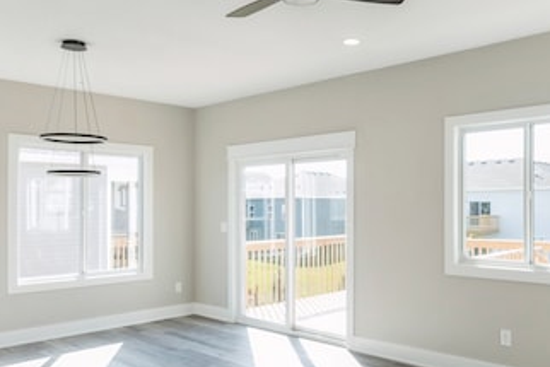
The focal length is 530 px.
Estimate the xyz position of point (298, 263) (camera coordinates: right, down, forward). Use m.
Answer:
(0.28, 0.94, 6.19)

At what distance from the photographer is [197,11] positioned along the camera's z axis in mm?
3805

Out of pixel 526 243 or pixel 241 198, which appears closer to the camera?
pixel 526 243

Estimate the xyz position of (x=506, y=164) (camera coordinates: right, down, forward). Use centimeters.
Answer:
(197, -16, 446)

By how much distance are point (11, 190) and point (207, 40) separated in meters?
2.97

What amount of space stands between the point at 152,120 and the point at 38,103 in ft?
4.58

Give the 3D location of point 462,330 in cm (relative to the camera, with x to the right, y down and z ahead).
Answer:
(163, 128, 453)

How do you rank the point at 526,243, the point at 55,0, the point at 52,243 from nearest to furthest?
the point at 55,0, the point at 526,243, the point at 52,243

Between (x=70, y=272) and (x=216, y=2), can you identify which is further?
(x=70, y=272)

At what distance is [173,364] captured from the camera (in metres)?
4.99

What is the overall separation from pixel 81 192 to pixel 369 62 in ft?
12.2

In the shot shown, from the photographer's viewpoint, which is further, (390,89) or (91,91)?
(91,91)

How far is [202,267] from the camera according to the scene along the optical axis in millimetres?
7269

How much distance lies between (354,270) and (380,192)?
2.78 ft

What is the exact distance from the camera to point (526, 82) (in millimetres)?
4243

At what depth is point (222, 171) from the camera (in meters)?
7.01

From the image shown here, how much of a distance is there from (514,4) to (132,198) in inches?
196

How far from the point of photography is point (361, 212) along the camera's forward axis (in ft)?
17.5

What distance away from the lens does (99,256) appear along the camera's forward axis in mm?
6598

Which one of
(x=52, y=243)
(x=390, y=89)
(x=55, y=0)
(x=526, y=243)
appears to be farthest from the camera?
(x=52, y=243)

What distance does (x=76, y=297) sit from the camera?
6299 millimetres

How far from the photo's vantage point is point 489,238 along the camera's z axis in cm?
453

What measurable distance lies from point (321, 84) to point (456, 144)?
1.75m
